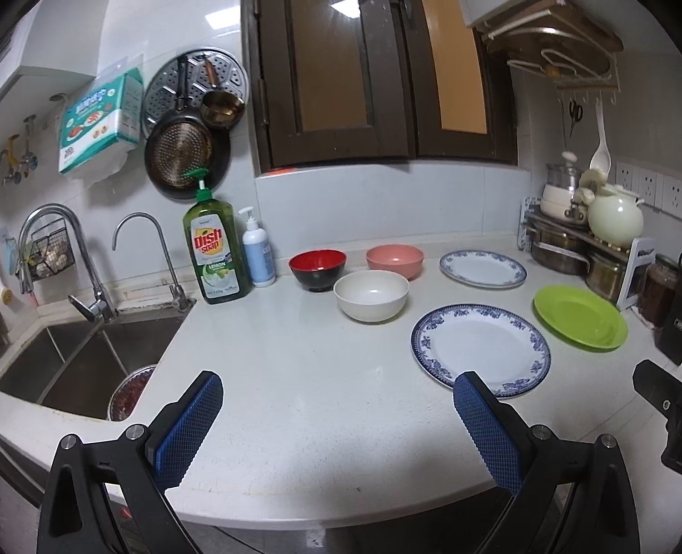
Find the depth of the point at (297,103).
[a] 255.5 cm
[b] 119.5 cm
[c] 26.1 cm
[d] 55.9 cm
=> [d]
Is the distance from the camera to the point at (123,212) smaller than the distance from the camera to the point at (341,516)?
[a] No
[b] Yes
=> [a]
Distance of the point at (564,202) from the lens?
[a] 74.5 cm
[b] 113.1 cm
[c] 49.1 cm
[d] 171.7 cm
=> [c]
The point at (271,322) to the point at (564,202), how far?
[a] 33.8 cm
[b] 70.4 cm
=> [b]
